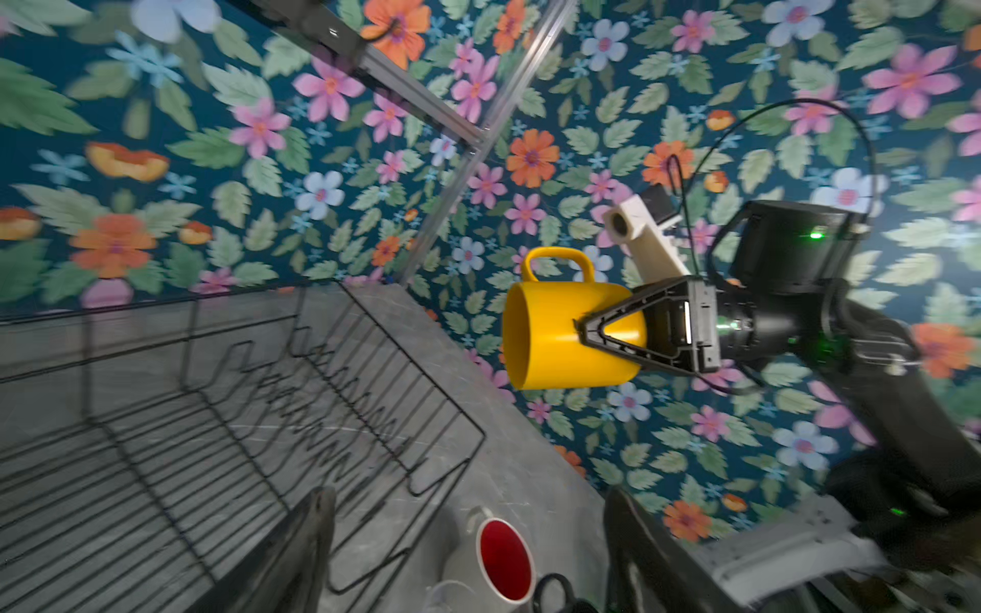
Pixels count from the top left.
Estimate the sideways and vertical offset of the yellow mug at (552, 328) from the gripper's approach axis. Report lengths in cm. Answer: right 6.1; down 3.3
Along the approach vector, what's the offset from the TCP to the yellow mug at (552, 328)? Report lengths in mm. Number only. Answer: 152
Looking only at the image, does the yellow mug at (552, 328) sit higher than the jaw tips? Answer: yes
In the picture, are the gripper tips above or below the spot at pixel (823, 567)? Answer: above
